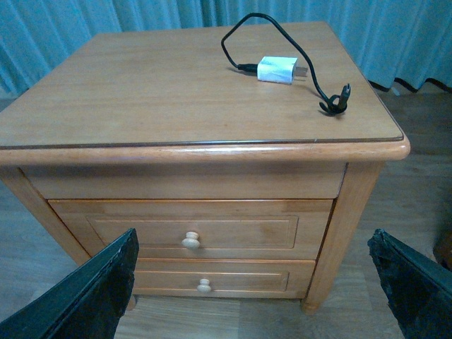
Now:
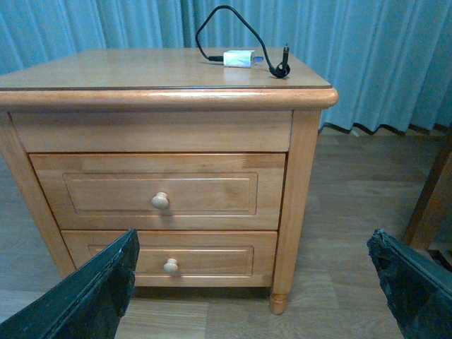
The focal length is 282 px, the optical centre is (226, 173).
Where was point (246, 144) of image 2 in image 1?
[287, 192]
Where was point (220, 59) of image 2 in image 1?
[253, 70]
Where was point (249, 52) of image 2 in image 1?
[290, 65]
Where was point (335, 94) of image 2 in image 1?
[405, 146]
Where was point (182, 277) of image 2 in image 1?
[215, 291]
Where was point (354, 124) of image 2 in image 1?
[395, 80]
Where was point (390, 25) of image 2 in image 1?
out of view
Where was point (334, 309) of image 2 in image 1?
[366, 311]
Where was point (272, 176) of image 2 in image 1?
[315, 218]
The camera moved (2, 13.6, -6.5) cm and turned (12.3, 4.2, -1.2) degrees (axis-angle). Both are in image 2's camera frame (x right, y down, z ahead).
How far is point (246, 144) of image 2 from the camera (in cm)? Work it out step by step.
Same point in image 1: (287, 192)
Lens distortion: small
Without the rotation = (287, 192) rotated by (-12.3, -4.2, 1.2) degrees = (266, 255)
Shift in y = 255 - 144 = 111 px
Pixels from centre = 255 - 173 = 82 px
Depth = (focal length * move down - pixels from centre * move ahead) / shift = (282 * 13.6 - 82 * (-6.5)) / 111 = (3835.2 - (-533)) / 111 = 4368.2 / 111 = 39.4 cm
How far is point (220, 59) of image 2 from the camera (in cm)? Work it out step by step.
Same point in image 1: (253, 70)
Lens distortion: small
Without the rotation = (253, 70) rotated by (-12.3, -4.2, 1.2) degrees = (233, 135)
Shift in y = 135 - 59 = 76 px
Pixels from centre = 135 - 173 = -38 px
Depth = (focal length * move down - pixels from centre * move ahead) / shift = (282 * 13.6 - (-38) * (-6.5)) / 76 = (3835.2 - 247) / 76 = 3588.2 / 76 = 47.2 cm
